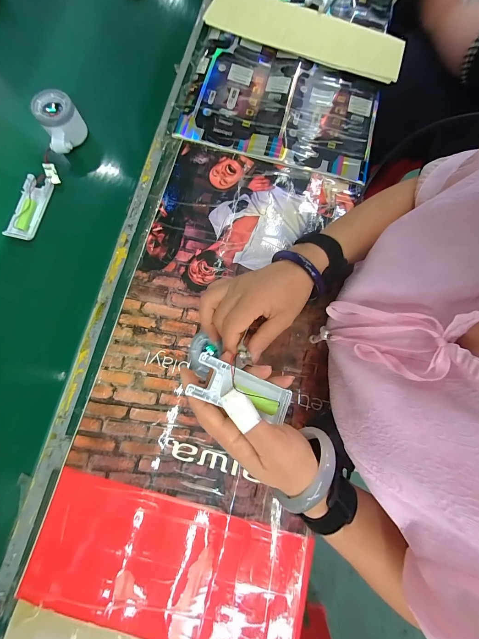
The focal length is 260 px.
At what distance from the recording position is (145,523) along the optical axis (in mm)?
326

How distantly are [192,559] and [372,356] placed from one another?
1.035 feet

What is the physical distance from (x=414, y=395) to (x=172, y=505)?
30.2 cm

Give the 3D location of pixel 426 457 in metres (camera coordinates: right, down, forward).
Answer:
(0.125, 0.092, 0.181)

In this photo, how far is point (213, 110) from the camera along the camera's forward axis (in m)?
0.427

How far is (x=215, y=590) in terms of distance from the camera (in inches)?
12.49

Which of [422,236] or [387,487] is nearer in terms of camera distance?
[387,487]

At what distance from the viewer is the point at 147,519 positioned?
327 millimetres

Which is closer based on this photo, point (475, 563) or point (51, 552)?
point (475, 563)

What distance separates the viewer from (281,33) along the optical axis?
44.2 cm

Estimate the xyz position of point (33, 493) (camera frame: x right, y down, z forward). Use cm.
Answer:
(-25.6, 21.4, 33.3)

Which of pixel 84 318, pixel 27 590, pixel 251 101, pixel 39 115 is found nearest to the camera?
pixel 27 590

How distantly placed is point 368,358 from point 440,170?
21.9 cm

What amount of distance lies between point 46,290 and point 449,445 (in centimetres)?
115.9

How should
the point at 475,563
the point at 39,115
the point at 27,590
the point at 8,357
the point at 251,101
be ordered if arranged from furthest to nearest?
the point at 8,357, the point at 251,101, the point at 39,115, the point at 27,590, the point at 475,563

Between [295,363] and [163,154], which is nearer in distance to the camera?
[295,363]

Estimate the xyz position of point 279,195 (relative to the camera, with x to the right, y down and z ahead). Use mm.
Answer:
(63, -198, 408)

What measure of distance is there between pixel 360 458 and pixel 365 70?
594mm

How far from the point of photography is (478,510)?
0.153 meters

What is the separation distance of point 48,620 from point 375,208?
0.603m

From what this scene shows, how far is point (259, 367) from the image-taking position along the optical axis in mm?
265

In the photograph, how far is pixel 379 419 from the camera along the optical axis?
8.39 inches

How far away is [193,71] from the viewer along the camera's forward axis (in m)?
0.441
